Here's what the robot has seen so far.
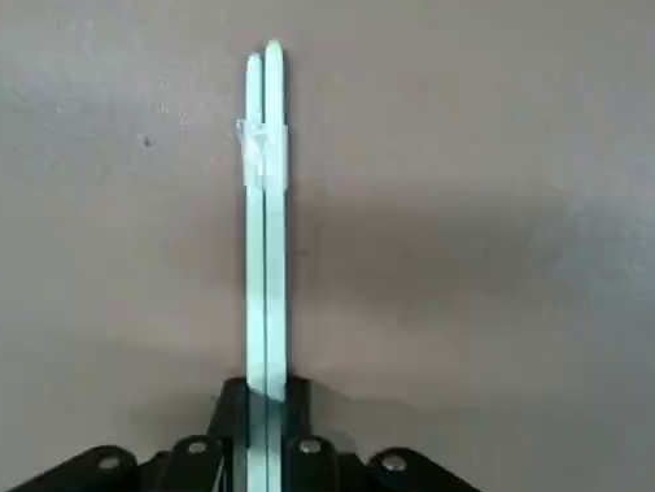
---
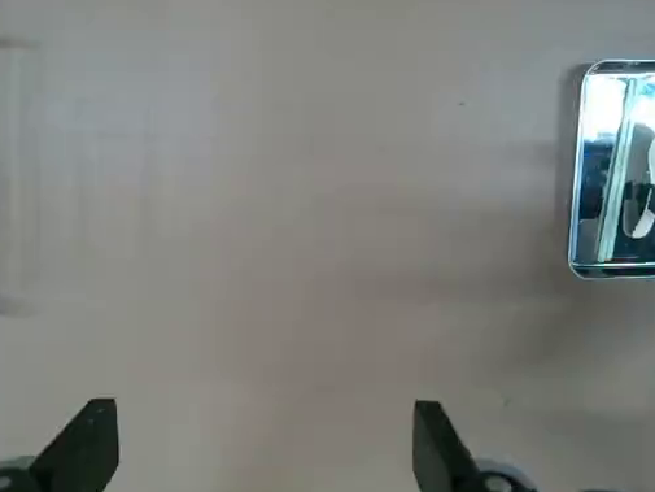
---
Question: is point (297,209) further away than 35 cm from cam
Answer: Yes.

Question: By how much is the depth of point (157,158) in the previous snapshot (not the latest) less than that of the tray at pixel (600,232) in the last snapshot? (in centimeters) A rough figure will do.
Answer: 51 cm.

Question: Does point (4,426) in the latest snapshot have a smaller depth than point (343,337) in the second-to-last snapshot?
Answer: No.

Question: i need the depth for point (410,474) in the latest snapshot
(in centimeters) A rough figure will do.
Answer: 70 cm.

